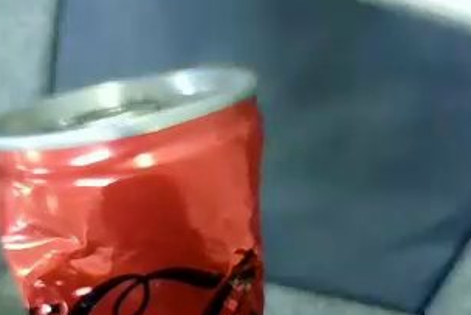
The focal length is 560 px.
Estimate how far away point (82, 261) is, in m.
0.10
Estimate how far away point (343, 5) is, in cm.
21.6
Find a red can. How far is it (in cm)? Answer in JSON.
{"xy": [126, 182], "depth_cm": 9.7}
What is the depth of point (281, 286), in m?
0.31
